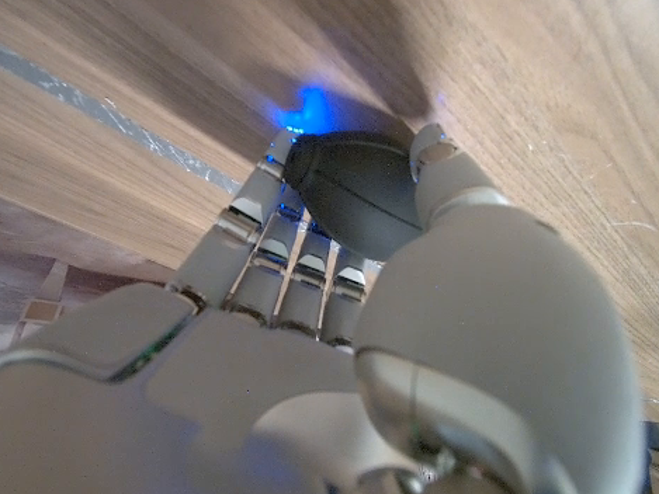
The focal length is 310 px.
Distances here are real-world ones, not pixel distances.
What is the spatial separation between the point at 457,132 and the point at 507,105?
21mm

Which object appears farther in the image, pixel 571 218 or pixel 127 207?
pixel 127 207

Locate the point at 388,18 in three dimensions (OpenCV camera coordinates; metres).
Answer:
(0.020, -0.073, 0.112)

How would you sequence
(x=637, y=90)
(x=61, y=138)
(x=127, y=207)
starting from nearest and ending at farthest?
1. (x=637, y=90)
2. (x=61, y=138)
3. (x=127, y=207)

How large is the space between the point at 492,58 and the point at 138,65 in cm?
15.4

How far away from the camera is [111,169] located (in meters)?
0.23

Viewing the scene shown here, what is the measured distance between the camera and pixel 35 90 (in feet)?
0.58

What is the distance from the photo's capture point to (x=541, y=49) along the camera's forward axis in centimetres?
11.0

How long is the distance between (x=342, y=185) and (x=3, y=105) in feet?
0.75

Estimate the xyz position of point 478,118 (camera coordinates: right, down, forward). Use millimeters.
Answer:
(63, -51, 137)

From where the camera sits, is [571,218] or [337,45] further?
[571,218]

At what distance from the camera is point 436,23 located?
11.0 cm

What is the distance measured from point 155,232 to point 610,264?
38.1 centimetres

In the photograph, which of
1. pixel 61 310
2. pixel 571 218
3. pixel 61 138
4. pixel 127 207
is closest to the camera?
pixel 571 218

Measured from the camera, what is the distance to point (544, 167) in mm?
152

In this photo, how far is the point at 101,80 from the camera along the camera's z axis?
16.3 centimetres

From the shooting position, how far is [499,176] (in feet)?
0.53

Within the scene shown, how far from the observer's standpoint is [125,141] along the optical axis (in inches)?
7.92

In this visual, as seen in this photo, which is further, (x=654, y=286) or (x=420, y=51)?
(x=654, y=286)

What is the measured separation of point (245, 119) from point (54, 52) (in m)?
0.10

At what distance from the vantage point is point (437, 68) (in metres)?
0.12

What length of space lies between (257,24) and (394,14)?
52 millimetres

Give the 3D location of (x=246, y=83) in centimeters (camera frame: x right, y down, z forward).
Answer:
(-3.8, -7.0, 14.7)
